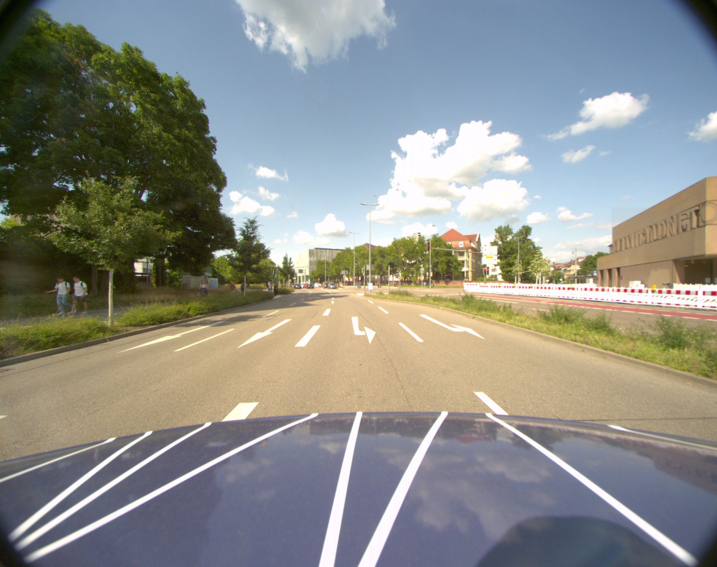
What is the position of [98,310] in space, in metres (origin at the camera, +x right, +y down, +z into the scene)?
(-14.61, 1.34, 14.07)

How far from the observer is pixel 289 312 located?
48.4ft

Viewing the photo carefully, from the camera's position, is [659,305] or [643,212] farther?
[643,212]

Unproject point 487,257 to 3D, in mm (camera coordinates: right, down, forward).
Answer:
(16475, -3708, 32404)

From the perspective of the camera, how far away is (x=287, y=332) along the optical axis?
353 inches

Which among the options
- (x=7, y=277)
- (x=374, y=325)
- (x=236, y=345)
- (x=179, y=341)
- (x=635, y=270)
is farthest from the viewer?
(x=635, y=270)

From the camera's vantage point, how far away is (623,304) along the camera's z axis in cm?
1672

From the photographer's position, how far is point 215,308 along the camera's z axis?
13.9 meters

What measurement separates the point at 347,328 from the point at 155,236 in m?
7.84

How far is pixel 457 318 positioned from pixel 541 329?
10.5 feet

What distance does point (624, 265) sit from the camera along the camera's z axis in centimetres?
2593

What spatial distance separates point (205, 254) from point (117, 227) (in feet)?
50.9

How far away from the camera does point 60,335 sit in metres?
6.62

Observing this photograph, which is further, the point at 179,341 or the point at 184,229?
the point at 184,229

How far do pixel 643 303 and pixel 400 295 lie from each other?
608 inches

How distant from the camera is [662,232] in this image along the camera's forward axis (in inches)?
777

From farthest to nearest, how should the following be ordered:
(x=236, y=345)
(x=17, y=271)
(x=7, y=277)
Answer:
(x=17, y=271), (x=7, y=277), (x=236, y=345)

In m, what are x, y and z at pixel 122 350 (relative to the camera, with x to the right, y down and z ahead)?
(-6.52, 1.77, 6.91)

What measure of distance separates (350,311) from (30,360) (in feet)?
36.3

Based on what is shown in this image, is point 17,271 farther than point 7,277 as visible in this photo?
Yes

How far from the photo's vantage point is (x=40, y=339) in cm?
624

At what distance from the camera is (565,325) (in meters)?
8.08

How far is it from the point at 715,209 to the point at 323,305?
2492cm
